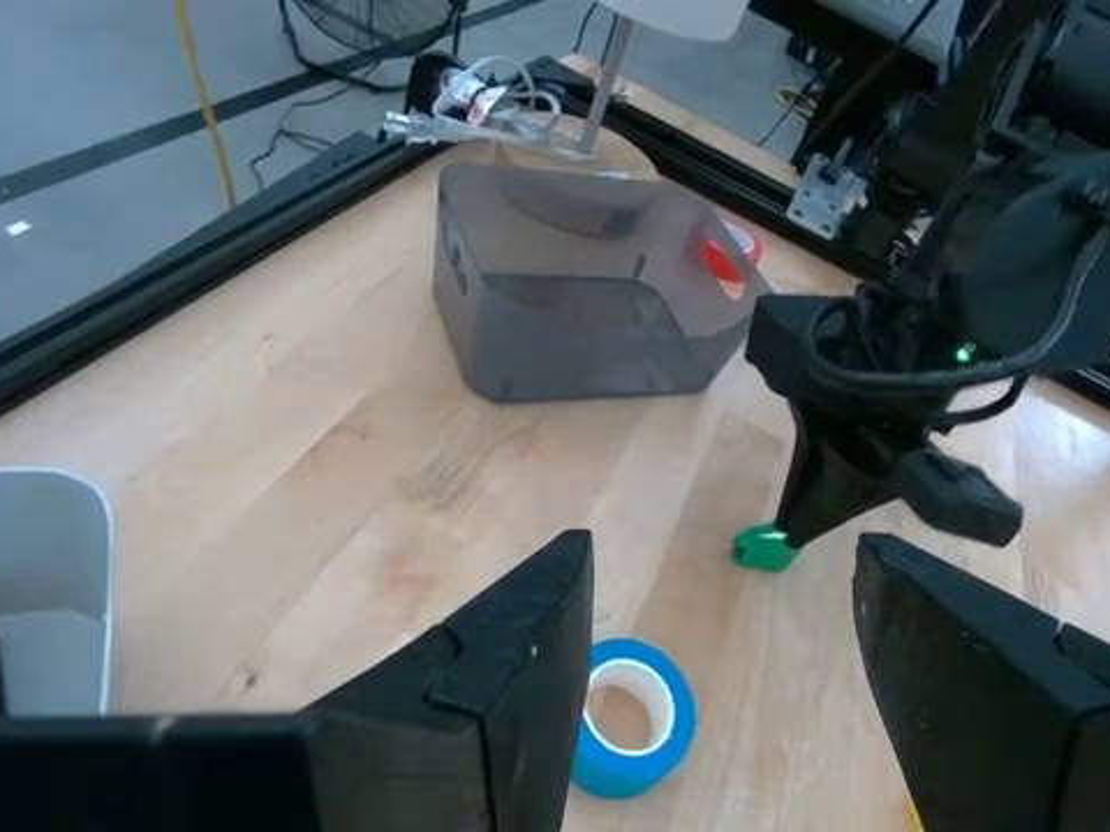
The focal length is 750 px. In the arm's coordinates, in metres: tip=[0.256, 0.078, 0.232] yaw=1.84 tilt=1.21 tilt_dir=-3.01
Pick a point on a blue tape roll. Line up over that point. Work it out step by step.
Blue tape roll: pixel (613, 773)
Going straight down, the gripper lands: below the picture
Error right in the picture: about 0.049 m
Error up in the picture: about 0.062 m
Picture right, in the arm's axes = (cos(yaw), sin(yaw)) = (cos(1.84), sin(1.84)) = (-0.266, 0.964)
Picture up, in the arm's axes = (-sin(yaw), cos(yaw)) = (-0.964, -0.266)
Move = error right * picture right + error up * picture up = 0.049 * (-0.266, 0.964) + 0.062 * (-0.964, -0.266) = (-0.073, 0.031) m
New position = tip + move = (0.256, 0.078) + (-0.073, 0.031) = (0.183, 0.109) m
Length of the move = sqrt((-0.073)^2 + 0.031^2) = 0.079 m
Lined up before moving (within 0.02 m)? 0.079 >= 0.02, so no
